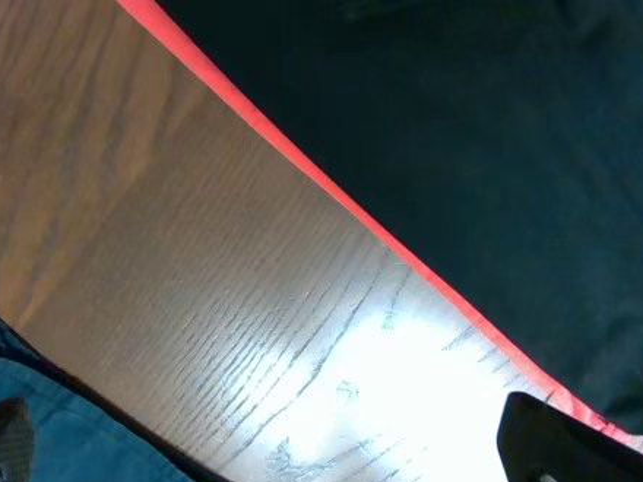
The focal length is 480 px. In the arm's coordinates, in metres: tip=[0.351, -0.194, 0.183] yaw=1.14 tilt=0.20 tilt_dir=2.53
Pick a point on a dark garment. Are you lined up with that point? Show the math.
Dark garment: pixel (515, 121)
Going straight down, the gripper lands at: (251, 245)
Error right in the picture ≈ 0.146 m
Error up in the picture ≈ 0.073 m
Picture right, in the arm's axes = (cos(yaw), sin(yaw)) = (cos(1.14), sin(1.14)) = (0.418, 0.909)
Picture up, in the arm's axes = (-sin(yaw), cos(yaw)) = (-0.909, 0.418)
Move = error right × picture right + error up × picture up = 0.146 × (0.418, 0.909) + 0.073 × (-0.909, 0.418) = (-0.005, 0.163) m
New position = tip + move = (0.351, -0.194) + (-0.005, 0.163) = (0.346, -0.031) m
Distance to move = √((-0.005)² + 0.163²) = 0.163 m
Lined up (within 0.02 m)? 0.163 ≥ 0.02, so no
